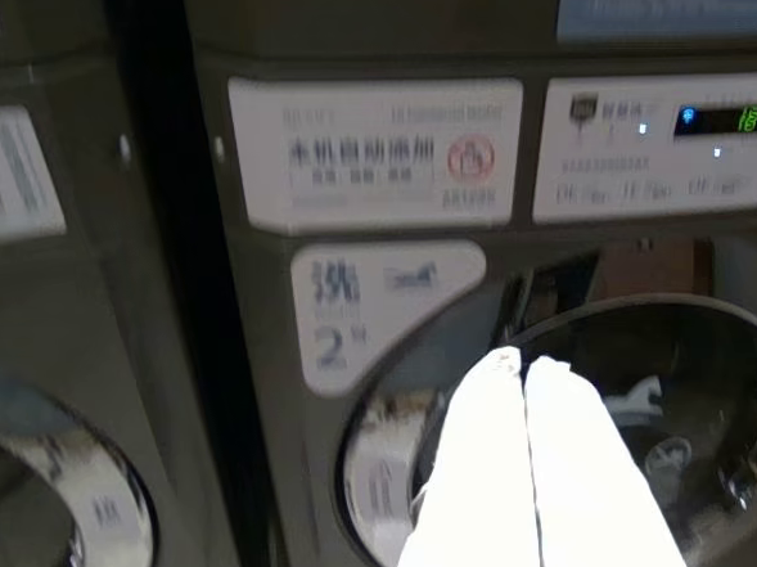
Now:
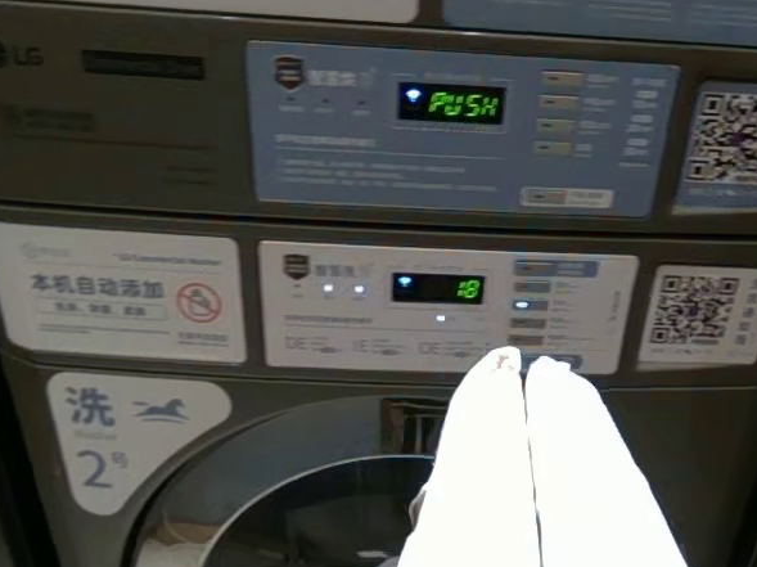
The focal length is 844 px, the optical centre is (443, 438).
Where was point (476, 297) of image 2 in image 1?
[756, 126]
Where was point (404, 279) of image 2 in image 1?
[688, 114]
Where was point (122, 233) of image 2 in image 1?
[401, 87]
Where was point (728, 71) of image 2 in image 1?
out of view
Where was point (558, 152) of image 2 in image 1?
out of view
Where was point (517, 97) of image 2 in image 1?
out of view
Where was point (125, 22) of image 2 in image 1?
out of view
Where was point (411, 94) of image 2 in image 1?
out of view
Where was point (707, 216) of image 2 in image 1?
out of view
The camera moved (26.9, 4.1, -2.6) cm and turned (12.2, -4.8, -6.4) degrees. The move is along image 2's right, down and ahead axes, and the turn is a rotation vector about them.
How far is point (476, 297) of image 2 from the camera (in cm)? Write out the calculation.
Match in image 1: (756, 126)
Lens distortion: small
Without the rotation = (756, 126) rotated by (-12.2, 4.8, 6.4) degrees = (844, 350)
Parallax in x = 844 − 476 = 368 px
Pixels from centre = 844 − 443 = 401 px
Depth = (focal length × move right − pixels from centre × move ahead) ÷ parallax = (844 × 26.9 − 401 × (-2.6)) ÷ 368 = (22703.6 − (-1042.6)) ÷ 368 = 23746.2 ÷ 368 = 64.5 cm
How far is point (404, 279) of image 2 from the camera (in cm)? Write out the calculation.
Match in image 1: (688, 114)
Lens distortion: small
Without the rotation = (688, 114) rotated by (-12.2, 4.8, 6.4) degrees = (776, 333)
Parallax in x = 776 − 404 = 372 px
Pixels from centre = 776 − 443 = 333 px
Depth = (focal length × move right − pixels from centre × move ahead) ÷ parallax = (844 × 26.9 − 333 × (-2.6)) ÷ 372 = (22703.6 − (-865.8)) ÷ 372 = 23569.4 ÷ 372 = 63.4 cm
